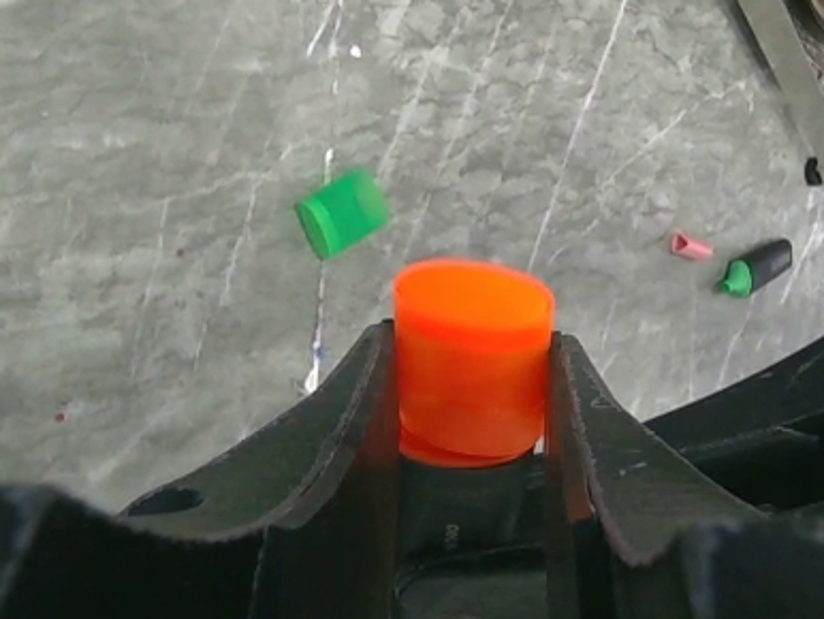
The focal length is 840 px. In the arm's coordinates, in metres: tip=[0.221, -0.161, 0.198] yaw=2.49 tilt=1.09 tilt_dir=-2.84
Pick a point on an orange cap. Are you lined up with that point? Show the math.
Orange cap: pixel (472, 321)
Going straight down, the gripper lands at: (84, 273)
Gap right in the image ~ -0.015 m (measured parallel to the ground, though from here the point appears right of the landing spot)
Gap up in the image ~ 0.008 m (measured parallel to the ground, though from here the point appears below the landing spot)
Image right, in the arm's axes = (cos(yaw), sin(yaw)) = (cos(2.49), sin(2.49)) = (-0.795, 0.606)
Image up, in the arm's axes = (-sin(yaw), cos(yaw)) = (-0.606, -0.795)
Move = gap right * image right + gap up * image up = -0.015 * (-0.795, 0.606) + 0.008 * (-0.606, -0.795) = (0.007, -0.015) m
Target = tip + move = (0.221, -0.161) + (0.007, -0.015) = (0.228, -0.176) m
Distance to move = sqrt(0.007**2 + (-0.015)**2) = 0.017 m
Lined up (within 0.02 m)? 0.017 < 0.02, so yes
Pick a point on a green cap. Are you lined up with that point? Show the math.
Green cap: pixel (344, 212)
Going straight down, the gripper lands at: (84, 273)
Gap right in the image ~ 0.093 m
Gap up in the image ~ 0.020 m
Image right, in the arm's axes = (cos(yaw), sin(yaw)) = (cos(2.49), sin(2.49)) = (-0.795, 0.606)
Image up, in the arm's axes = (-sin(yaw), cos(yaw)) = (-0.606, -0.795)
Move = gap right * image right + gap up * image up = 0.093 * (-0.795, 0.606) + 0.020 * (-0.606, -0.795) = (-0.086, 0.040) m
Target = tip + move = (0.221, -0.161) + (-0.086, 0.040) = (0.135, -0.121) m
Distance to move = sqrt((-0.086)**2 + 0.040**2) = 0.095 m
Lined up (within 0.02 m)? 0.095 >= 0.02, so no
